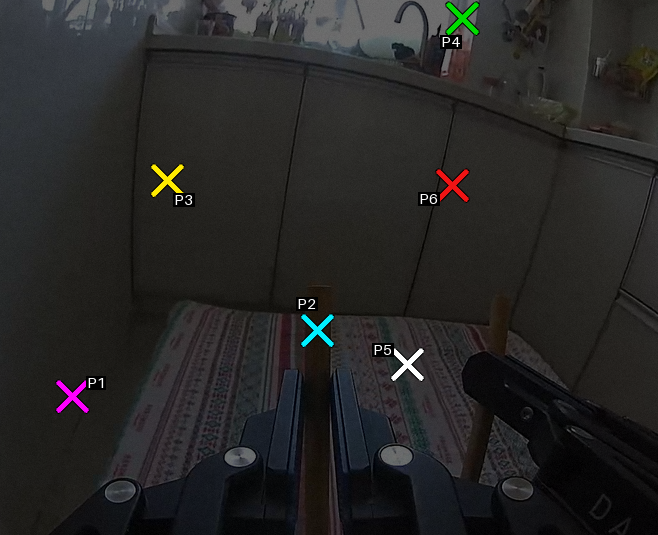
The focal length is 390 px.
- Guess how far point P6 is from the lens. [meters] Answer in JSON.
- {"estimate_m": 1.04}
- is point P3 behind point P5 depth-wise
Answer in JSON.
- {"estimate": true}
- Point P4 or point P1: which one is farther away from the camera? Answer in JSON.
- {"estimate": "point P4"}
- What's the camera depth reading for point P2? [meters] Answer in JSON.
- {"estimate_m": 0.12}
